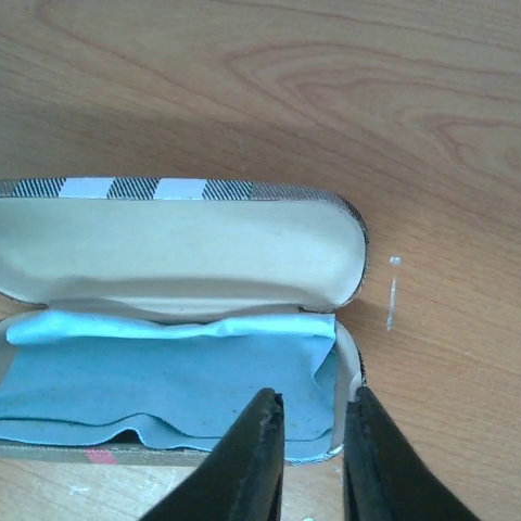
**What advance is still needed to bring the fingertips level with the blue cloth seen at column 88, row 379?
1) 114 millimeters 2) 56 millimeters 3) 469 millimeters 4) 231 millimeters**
2

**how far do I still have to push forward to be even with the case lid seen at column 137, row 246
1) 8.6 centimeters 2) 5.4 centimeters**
1

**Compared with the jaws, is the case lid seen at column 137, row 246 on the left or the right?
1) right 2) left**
2

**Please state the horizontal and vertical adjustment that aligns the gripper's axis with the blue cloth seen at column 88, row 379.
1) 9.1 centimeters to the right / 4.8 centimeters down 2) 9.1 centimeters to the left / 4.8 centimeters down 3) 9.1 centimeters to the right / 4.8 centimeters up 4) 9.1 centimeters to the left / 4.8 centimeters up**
2

